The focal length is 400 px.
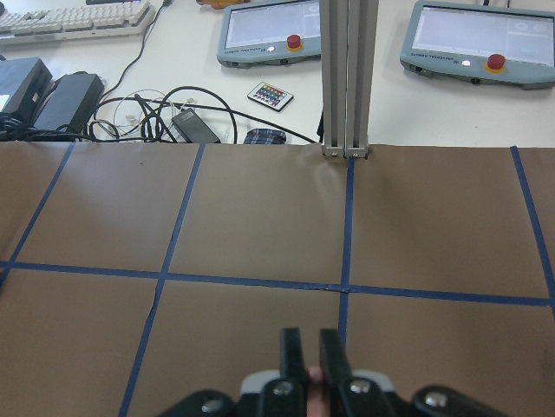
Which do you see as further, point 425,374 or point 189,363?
point 189,363

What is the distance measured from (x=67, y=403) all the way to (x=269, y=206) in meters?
0.351

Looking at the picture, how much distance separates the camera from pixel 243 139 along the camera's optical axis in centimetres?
77.3

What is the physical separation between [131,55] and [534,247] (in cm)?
92.8

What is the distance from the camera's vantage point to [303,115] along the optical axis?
2.599 ft

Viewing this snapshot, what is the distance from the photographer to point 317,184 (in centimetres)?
60.0

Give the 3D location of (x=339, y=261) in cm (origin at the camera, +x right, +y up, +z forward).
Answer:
(7.9, -6.9, 52.9)

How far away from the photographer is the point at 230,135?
2.562ft

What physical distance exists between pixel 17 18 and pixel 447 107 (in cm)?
110.0

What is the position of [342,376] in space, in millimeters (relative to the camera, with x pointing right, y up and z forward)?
(19, -51, 121)

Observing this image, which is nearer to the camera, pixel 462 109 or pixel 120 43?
pixel 462 109

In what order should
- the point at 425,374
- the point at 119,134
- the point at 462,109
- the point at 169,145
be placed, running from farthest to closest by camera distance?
1. the point at 119,134
2. the point at 462,109
3. the point at 169,145
4. the point at 425,374

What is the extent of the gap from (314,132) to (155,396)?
0.515 meters

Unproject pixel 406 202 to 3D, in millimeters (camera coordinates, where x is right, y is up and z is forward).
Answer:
(178, 8, 565)

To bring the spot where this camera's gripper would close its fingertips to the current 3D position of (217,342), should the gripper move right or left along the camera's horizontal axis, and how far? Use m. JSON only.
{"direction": "left", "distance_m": 0.087}

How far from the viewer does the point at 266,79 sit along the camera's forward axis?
0.863 metres

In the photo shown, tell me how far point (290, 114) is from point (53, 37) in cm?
69.7

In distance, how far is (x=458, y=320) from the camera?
1.544ft

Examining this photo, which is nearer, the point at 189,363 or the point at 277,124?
the point at 189,363

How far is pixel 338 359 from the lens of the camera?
0.133 m

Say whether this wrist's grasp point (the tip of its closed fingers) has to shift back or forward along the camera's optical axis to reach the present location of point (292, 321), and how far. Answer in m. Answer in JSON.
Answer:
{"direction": "forward", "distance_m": 0.334}

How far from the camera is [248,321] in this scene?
50.0 centimetres

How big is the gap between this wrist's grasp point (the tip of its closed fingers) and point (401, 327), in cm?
35.0

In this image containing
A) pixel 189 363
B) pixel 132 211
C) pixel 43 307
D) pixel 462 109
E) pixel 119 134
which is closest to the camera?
pixel 189 363

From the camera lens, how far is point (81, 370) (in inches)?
19.38

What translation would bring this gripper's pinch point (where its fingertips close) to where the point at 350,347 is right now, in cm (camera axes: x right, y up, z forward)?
(7.1, -10.3, 30.9)

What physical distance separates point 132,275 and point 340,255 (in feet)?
0.938
